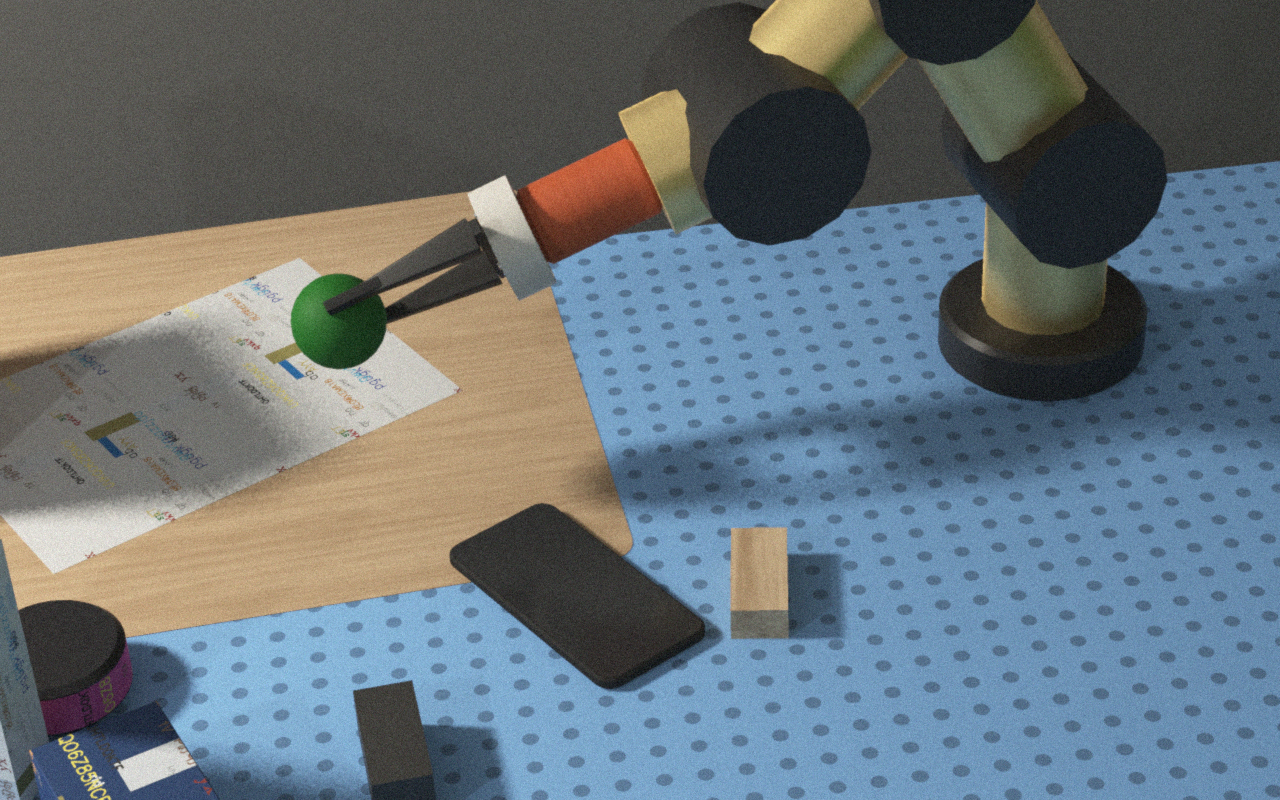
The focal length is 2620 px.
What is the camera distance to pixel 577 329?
69.84 inches

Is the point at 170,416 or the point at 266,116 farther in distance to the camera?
the point at 266,116

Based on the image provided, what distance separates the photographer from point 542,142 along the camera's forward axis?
87.63 inches

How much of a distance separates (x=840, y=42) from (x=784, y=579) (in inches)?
12.26

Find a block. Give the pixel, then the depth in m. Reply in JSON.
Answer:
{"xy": [759, 583], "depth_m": 1.516}

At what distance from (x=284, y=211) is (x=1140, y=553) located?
3.067 ft

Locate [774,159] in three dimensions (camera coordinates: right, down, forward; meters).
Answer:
(0.077, -0.138, 1.497)

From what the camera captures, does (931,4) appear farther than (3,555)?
Yes

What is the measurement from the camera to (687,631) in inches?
59.21

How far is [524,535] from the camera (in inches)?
62.26

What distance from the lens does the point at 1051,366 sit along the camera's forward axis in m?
1.665

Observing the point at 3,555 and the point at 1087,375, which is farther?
the point at 1087,375

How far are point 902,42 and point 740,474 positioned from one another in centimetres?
29.9

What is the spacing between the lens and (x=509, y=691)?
1.481 meters

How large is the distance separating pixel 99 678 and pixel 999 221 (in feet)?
2.055

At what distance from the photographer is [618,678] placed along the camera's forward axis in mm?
1475

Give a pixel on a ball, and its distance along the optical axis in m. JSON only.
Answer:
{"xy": [340, 329], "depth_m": 1.522}

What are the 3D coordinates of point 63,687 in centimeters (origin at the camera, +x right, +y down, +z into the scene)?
(-31.9, 15.9, 144.7)

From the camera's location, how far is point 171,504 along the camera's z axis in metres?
1.633
